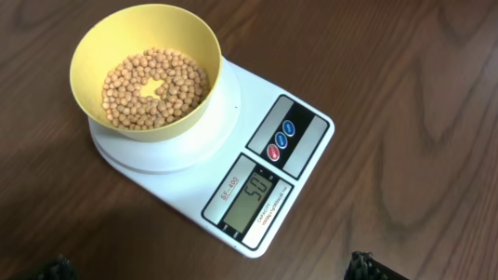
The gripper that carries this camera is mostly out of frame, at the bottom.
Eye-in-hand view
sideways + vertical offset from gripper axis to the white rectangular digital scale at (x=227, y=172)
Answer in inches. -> In gripper coordinates, pointing the fingers straight at the white rectangular digital scale at (x=227, y=172) calls for a shift of 0.5 in right and 1.9 in down.
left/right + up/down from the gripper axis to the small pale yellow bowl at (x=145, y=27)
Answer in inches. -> The alignment correction needed for the small pale yellow bowl at (x=145, y=27) in the gripper's own frame is 2.3 in left and 2.6 in up.
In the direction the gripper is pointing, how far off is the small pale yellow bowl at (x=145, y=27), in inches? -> The approach depth from the fingertips to the small pale yellow bowl at (x=145, y=27) is about 8.7 in.
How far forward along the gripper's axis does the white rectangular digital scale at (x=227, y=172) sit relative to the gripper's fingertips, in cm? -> Along the tool axis, the white rectangular digital scale at (x=227, y=172) sits beyond the tool tip by 16.4 cm.
